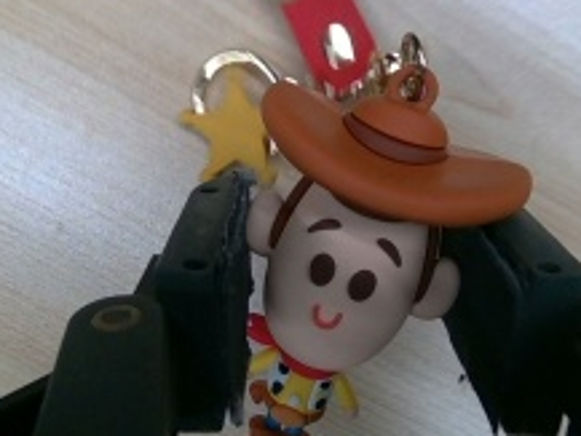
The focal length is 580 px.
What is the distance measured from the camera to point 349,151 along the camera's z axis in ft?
0.254

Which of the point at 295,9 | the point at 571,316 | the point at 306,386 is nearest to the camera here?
the point at 571,316

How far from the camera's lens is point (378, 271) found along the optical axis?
8.2cm

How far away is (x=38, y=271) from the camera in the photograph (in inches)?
6.20

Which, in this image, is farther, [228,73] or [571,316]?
[228,73]

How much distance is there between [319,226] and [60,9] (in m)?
0.106

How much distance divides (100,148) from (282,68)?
52mm

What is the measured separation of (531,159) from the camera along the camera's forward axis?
0.147 meters

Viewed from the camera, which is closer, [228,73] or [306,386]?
[306,386]

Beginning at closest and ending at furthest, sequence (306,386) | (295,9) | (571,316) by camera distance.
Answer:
(571,316), (306,386), (295,9)

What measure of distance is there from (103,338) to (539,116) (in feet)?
0.400

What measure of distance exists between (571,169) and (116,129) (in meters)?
0.118

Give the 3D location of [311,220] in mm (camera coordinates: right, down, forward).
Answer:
(3, 0, 84)

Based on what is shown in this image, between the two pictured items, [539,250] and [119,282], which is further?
[119,282]

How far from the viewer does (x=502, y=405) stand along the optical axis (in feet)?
0.259

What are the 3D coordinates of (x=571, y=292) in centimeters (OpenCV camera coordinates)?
(3.5, 0.9, 7.2)

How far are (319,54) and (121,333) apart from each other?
94 mm

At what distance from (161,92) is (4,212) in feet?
0.176

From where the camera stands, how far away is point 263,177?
0.149 m

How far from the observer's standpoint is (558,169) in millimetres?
147

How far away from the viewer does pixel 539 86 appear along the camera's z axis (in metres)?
0.145

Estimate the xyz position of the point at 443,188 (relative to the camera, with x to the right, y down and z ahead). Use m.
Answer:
(0.020, -0.004, 0.077)

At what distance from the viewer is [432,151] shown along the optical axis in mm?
81
